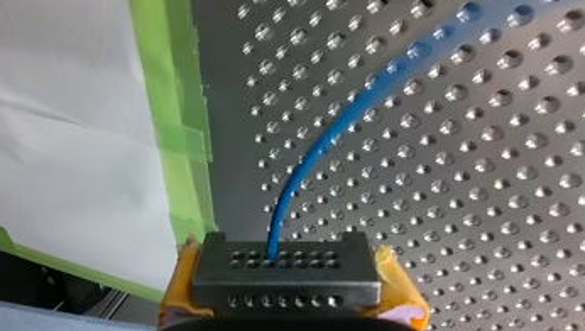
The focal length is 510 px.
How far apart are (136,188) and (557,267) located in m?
0.299

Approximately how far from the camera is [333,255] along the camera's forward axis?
118 mm

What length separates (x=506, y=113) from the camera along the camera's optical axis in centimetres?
25.0

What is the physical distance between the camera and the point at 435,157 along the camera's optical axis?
28.0 centimetres

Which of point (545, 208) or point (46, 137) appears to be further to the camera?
point (46, 137)

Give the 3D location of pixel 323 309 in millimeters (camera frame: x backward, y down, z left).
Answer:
(-110, 32, -7)

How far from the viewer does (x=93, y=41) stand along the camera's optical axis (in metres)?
0.325

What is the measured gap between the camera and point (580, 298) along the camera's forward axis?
0.985ft

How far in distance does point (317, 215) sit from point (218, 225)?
0.089m

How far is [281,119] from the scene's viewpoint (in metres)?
0.303

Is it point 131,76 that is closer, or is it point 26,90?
point 131,76

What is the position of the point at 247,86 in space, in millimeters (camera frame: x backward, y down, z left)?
(-298, -46, 26)

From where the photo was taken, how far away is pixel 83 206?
17.82 inches

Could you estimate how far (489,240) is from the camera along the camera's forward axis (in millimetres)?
300

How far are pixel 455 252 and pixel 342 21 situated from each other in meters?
0.158

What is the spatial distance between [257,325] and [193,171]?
293 mm

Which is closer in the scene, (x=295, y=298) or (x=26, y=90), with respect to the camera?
(x=295, y=298)
